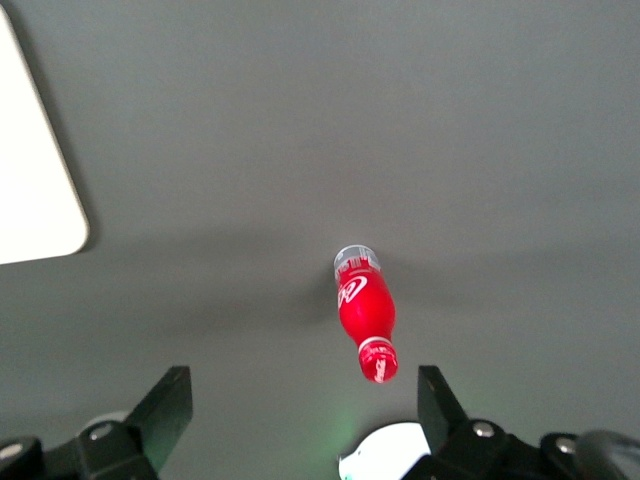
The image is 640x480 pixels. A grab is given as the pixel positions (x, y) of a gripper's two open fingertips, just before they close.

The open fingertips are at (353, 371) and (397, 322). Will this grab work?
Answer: Yes

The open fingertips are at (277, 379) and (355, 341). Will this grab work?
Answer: No

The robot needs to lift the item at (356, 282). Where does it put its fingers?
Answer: [[333, 330], [420, 349]]

